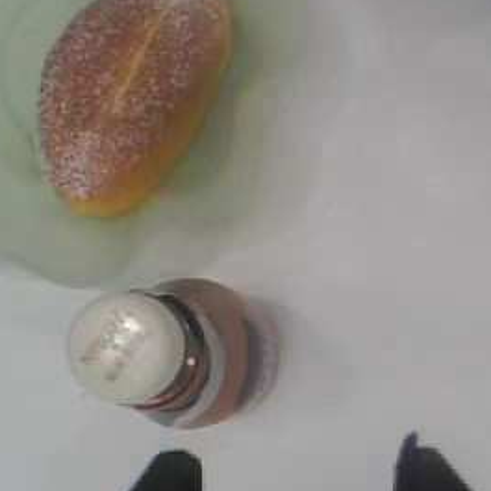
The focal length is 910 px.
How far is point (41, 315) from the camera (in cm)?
43.1
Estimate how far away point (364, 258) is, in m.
0.415
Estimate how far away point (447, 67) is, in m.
0.419
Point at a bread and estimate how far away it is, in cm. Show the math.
Pixel: (136, 65)
Edges: (51, 50), (201, 125)
Apparent size = √((201 − 51)² + (125 − 50)²) = 168 px
Actual size ≈ 6.9 cm
Depth = focal length × actual size ÷ apparent size = 910 × 6.9 ÷ 168 = 37.4 cm
